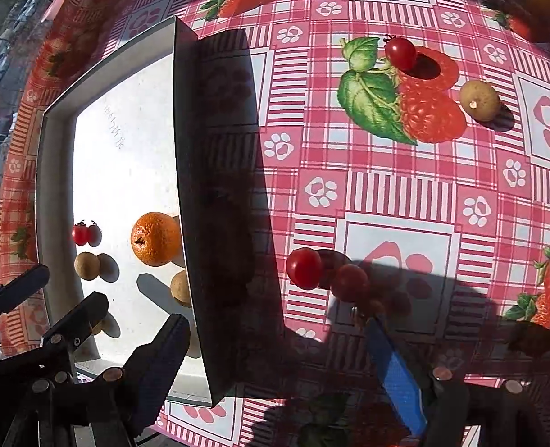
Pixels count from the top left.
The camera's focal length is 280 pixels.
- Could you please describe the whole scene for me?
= A sunlit table is covered with a red, pink and white cloth decorated with strawberries, paw prints and checks. On the left is a shallow tray holding an orange, small red fruits and some small round tan items, while more red fruits and another tan item lie on the cloth. Parts of a dark gripper reach in from the bottom of the view, casting shadows.
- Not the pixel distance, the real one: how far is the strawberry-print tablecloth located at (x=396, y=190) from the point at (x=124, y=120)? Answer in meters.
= 0.228
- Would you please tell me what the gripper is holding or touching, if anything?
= Nothing that can be clearly seen.
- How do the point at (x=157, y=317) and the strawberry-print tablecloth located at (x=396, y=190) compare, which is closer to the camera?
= strawberry-print tablecloth located at (x=396, y=190)
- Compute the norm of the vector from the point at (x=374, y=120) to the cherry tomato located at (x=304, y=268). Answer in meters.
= 0.099
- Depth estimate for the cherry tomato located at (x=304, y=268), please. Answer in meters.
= 0.147
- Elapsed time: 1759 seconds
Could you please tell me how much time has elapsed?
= 1759 seconds
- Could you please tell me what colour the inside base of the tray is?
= The inside base of the tray is white.
